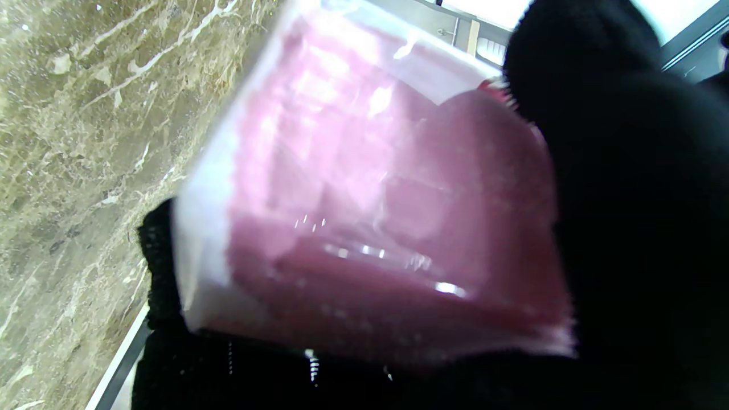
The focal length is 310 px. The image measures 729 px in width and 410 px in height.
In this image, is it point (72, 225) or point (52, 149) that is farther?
point (72, 225)

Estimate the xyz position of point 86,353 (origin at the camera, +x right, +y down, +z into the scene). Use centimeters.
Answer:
(-30.2, 16.9, 34.6)

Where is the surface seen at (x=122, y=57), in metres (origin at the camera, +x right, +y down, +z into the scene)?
(-0.182, -0.115, 0.242)

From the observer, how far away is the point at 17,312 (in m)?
0.24

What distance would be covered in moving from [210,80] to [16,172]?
22.8 centimetres

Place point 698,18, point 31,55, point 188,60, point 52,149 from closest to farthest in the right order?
1. point 31,55
2. point 52,149
3. point 188,60
4. point 698,18

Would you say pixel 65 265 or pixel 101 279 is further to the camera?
pixel 101 279

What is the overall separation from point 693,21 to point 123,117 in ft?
8.02

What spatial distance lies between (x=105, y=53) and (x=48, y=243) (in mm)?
155

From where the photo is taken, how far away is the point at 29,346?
261 mm

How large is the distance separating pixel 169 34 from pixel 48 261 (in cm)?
21.9

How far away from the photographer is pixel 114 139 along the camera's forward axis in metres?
0.27

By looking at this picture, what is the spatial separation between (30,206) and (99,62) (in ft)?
0.37

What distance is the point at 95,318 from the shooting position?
0.34 m

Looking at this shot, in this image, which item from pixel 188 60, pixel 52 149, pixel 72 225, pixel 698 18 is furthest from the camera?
pixel 698 18

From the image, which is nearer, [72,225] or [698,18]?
[72,225]

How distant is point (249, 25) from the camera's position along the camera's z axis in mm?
421

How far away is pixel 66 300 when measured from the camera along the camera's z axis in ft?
0.94

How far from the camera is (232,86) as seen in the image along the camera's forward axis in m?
0.44

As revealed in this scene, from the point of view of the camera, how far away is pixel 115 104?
0.25 metres

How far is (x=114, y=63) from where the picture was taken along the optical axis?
0.24m

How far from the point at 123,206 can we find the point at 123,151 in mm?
64

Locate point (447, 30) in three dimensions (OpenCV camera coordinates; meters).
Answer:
(0.302, -0.560, 1.001)
